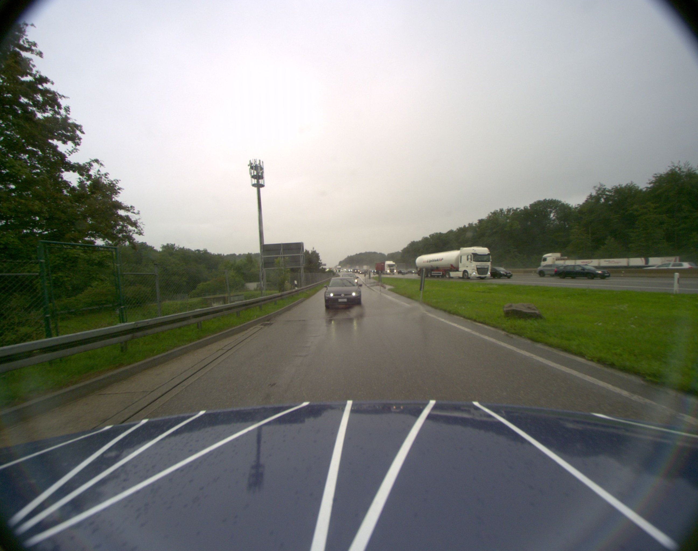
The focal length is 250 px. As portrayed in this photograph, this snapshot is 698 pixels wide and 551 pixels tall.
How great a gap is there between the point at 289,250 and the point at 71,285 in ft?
67.9

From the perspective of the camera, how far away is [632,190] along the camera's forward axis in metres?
75.3

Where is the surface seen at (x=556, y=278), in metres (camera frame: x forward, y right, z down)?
(27.61, 23.18, 0.03)

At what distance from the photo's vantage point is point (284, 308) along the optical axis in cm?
1189

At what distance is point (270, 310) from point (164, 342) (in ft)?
18.1

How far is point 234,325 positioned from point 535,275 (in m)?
39.3

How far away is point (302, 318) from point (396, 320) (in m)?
3.76

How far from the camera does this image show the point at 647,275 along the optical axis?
2518 cm

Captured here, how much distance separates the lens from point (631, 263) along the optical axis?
1363 inches

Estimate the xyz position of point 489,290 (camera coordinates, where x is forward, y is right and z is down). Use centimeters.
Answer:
(1813, 1031, 94)

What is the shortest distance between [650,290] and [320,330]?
18.4 metres

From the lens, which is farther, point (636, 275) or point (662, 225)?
point (662, 225)

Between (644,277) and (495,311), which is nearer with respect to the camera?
(495,311)

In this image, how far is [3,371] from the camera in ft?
9.32

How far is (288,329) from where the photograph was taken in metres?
7.87

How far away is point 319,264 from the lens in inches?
1959

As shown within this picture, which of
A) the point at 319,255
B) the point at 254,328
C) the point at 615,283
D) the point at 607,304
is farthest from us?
the point at 319,255

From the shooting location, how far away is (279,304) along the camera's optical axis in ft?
43.1

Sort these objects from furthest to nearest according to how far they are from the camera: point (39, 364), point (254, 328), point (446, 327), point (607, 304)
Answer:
1. point (607, 304)
2. point (254, 328)
3. point (446, 327)
4. point (39, 364)

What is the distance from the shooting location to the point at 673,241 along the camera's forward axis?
215 ft

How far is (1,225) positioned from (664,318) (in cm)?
1809

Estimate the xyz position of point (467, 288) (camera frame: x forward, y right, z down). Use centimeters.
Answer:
(2054, 984, 83)
